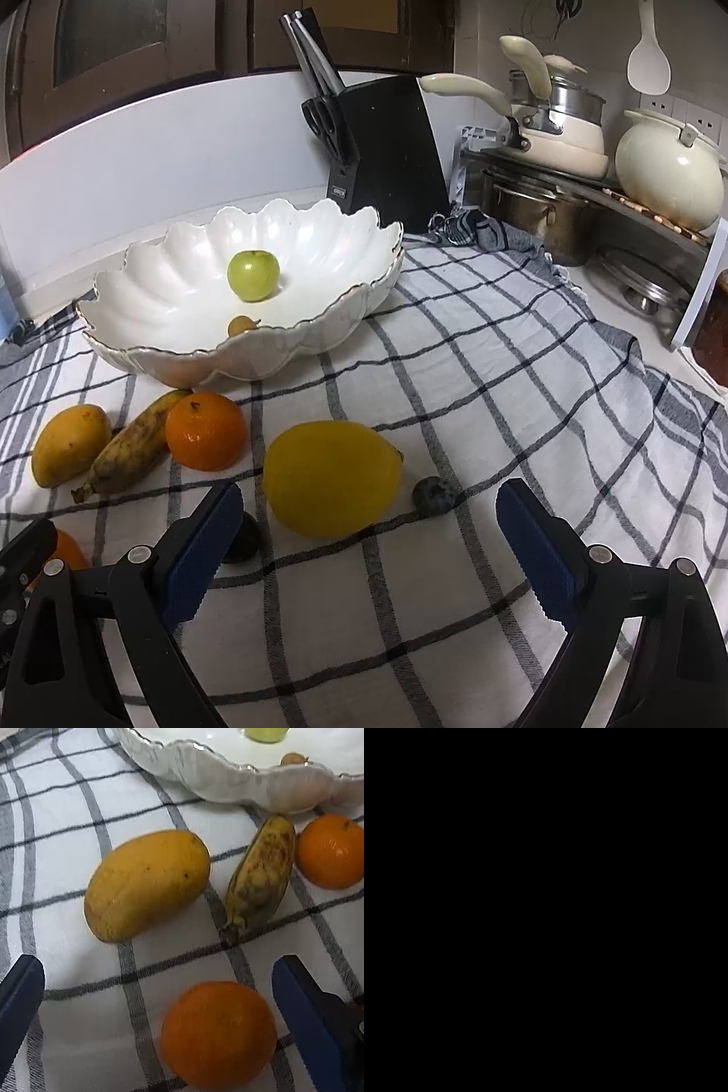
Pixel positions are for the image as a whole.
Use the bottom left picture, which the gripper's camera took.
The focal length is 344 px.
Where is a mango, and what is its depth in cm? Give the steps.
Position in the image: (145, 885)
Edges: (84, 913), (207, 849)
Size in the image = sqrt((207 - 84)^2 + (913 - 849)^2) = 139 px
Real size ≈ 7.3 cm
Distance from the camera = focal length * real size / size in the image = 344 * 7.3 / 139 = 18.1 cm
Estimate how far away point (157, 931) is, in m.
0.18
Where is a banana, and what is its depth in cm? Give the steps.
Position in the image: (259, 877)
Edges: (237, 865), (286, 888)
Size in the image = sqrt((286 - 237)^2 + (888 - 865)^2) = 54 px
Real size ≈ 2.9 cm
Distance from the camera = focal length * real size / size in the image = 344 * 2.9 / 54 = 18.5 cm
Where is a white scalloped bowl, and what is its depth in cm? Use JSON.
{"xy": [218, 785], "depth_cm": 20.0}
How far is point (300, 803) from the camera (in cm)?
19.2
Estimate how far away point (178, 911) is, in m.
0.18
